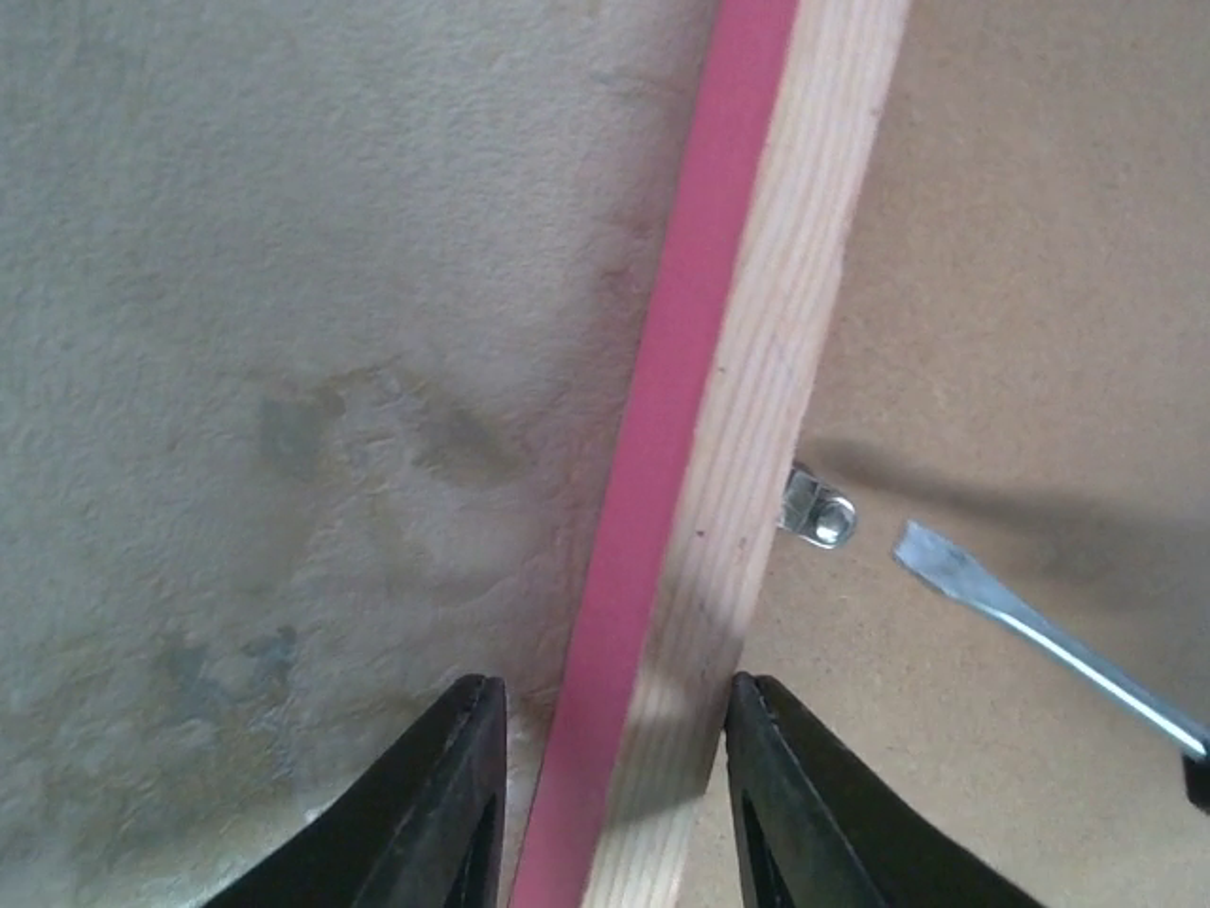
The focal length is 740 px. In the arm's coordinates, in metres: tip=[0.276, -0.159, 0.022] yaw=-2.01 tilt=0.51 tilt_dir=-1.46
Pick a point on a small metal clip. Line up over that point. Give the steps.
Small metal clip: at (817, 511)
Where the gripper would land: (617, 718)
Gap right in the picture ≈ 0.028 m
Gap up in the picture ≈ 0.025 m
Picture right, in the arm's axes = (cos(yaw), sin(yaw)) = (cos(-2.01), sin(-2.01)) = (-0.425, -0.905)
Picture up, in the arm's axes = (-sin(yaw), cos(yaw)) = (0.905, -0.425)
Move = gap right × picture right + gap up × picture up = 0.028 × (-0.425, -0.905) + 0.025 × (0.905, -0.425) = (0.011, -0.036) m
Goal = tip + move = (0.276, -0.159) + (0.011, -0.036) = (0.287, -0.195) m
Length of the move = √(0.011² + (-0.036)²) = 0.038 m
Already lined up (within 0.02 m)? 0.038 ≥ 0.02, so no
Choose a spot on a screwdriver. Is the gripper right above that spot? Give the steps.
Screwdriver: at (927, 553)
Where the gripper would land: (617, 718)
Gap right in the picture ≈ 0.033 m
Gap up in the picture ≈ 0.022 m
Picture right, in the arm's axes = (cos(yaw), sin(yaw)) = (cos(-2.01), sin(-2.01)) = (-0.425, -0.905)
Picture up, in the arm's axes = (-sin(yaw), cos(yaw)) = (0.905, -0.425)
Move = gap right × picture right + gap up × picture up = 0.033 × (-0.425, -0.905) + 0.022 × (0.905, -0.425) = (0.006, -0.039) m
Goal = tip + move = (0.276, -0.159) + (0.006, -0.039) = (0.282, -0.198) m
Length of the move = √(0.006² + (-0.039)²) = 0.039 m
Lined up (within 0.02 m)? 0.039 ≥ 0.02, so no
